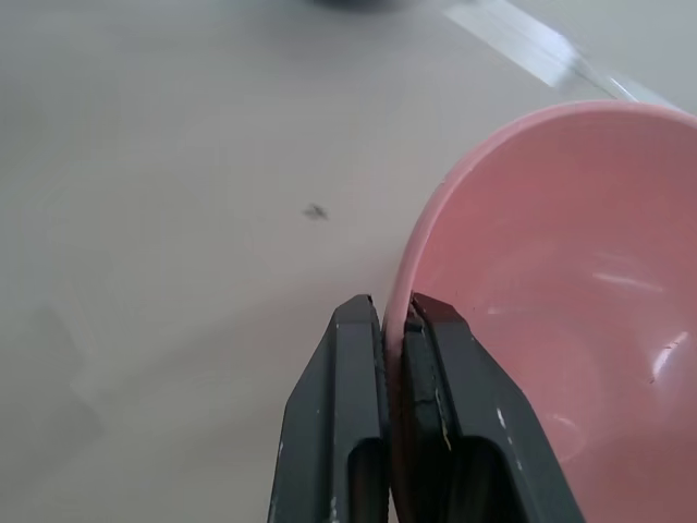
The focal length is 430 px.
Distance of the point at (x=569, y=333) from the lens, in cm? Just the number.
13.9

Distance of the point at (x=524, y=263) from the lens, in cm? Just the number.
13.3

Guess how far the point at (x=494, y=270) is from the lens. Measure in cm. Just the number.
13.0

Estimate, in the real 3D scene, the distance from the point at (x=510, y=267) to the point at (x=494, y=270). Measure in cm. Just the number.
0.6

